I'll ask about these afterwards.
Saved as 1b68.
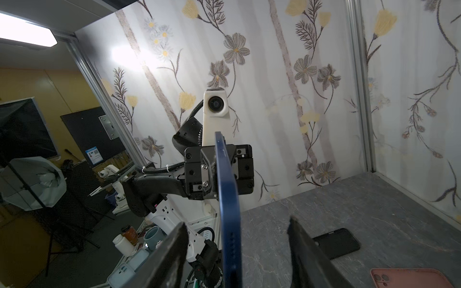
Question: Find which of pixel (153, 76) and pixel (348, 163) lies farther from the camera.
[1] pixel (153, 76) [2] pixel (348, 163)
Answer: [2] pixel (348, 163)

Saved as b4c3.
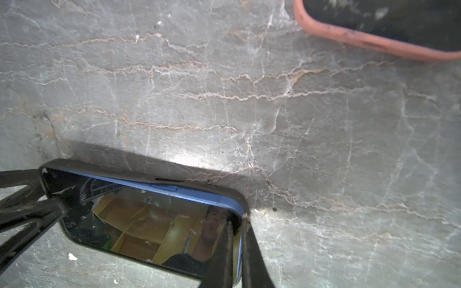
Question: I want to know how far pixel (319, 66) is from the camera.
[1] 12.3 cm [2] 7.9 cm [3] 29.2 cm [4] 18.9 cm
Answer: [2] 7.9 cm

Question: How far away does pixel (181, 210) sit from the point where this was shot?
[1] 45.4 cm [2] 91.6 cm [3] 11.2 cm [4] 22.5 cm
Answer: [3] 11.2 cm

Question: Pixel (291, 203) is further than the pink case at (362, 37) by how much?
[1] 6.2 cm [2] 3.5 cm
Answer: [2] 3.5 cm

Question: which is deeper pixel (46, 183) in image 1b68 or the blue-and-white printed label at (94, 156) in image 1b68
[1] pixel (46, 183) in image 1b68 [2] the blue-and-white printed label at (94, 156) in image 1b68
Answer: [1] pixel (46, 183) in image 1b68

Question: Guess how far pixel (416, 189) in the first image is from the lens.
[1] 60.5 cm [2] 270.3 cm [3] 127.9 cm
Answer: [1] 60.5 cm

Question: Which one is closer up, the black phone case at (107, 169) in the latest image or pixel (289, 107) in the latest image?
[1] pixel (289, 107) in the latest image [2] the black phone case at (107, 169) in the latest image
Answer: [1] pixel (289, 107) in the latest image

